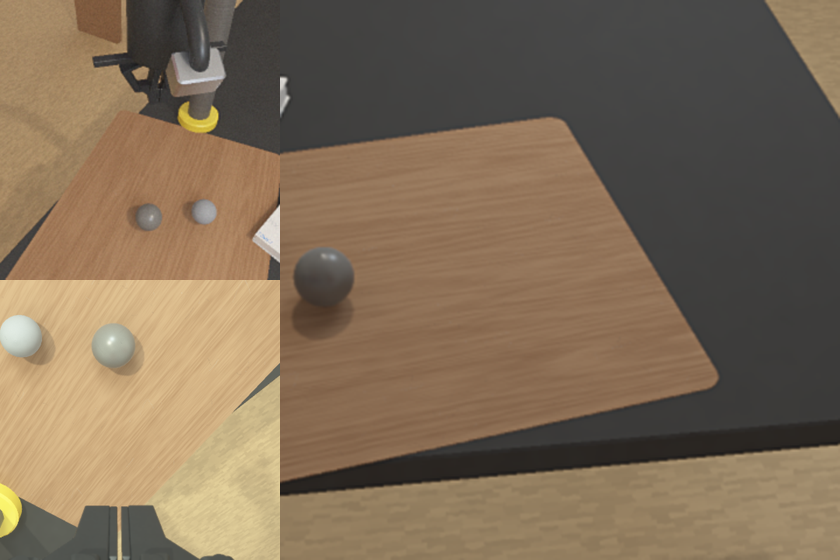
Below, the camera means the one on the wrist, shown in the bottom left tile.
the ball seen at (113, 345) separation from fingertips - 246 mm
